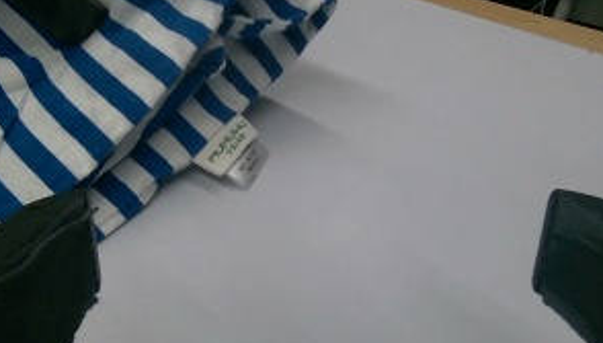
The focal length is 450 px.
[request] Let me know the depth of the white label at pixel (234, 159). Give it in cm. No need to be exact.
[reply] 18 cm.
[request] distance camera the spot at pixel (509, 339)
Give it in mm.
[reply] 140 mm.
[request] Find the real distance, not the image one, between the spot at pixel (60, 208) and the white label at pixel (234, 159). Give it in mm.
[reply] 113 mm.
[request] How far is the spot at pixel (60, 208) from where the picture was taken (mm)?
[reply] 71 mm.
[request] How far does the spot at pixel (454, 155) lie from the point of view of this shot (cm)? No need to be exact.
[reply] 21 cm.
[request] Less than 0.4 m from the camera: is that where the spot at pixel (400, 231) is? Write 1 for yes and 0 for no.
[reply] 1
